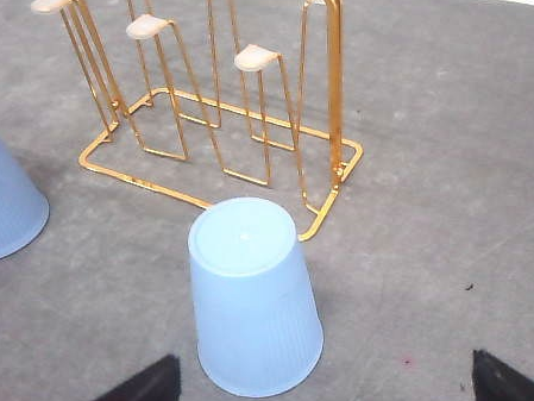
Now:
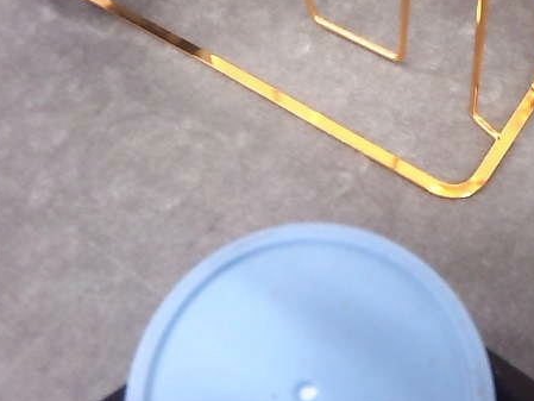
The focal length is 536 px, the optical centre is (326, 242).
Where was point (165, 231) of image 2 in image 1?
[152, 271]
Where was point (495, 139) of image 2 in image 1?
[317, 214]
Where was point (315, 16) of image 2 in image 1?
[225, 169]
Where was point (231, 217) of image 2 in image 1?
[188, 260]
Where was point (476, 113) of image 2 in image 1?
[307, 204]
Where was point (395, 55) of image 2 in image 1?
[266, 183]
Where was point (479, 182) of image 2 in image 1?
[312, 232]
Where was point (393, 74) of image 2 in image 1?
[266, 192]
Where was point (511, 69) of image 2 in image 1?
[322, 186]
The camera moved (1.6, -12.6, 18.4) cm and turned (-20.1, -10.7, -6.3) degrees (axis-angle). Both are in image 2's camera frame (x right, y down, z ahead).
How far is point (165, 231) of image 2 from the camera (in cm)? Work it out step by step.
Same point in image 1: (152, 271)
Lens distortion: small
Without the rotation = (152, 271) rotated by (20.1, 10.7, 6.3) degrees = (261, 66)
Parallax in y = 66 - 231 = -165 px
Pixels from centre = 66 - 242 = -176 px
Depth = (focal length * move down - pixels from centre * move ahead) / parallax = (536 * (-12.6) - (-176) * 18.4) / (-165) = (-6753.6 - (-3238.4)) / (-165) = -3515.2 / (-165) = 21.3 cm
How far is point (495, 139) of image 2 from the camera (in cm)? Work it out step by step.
Same point in image 1: (317, 214)
Lens distortion: small
Without the rotation = (317, 214) rotated by (20.1, 10.7, 6.3) degrees = (437, 16)
Parallax in y = 16 - 139 = -123 px
Pixels from centre = 16 - 242 = -226 px
Depth = (focal length * move down - pixels from centre * move ahead) / parallax = (536 * (-12.6) - (-226) * 18.4) / (-123) = (-6753.6 - (-4158.4)) / (-123) = -2595.2 / (-123) = 21.1 cm
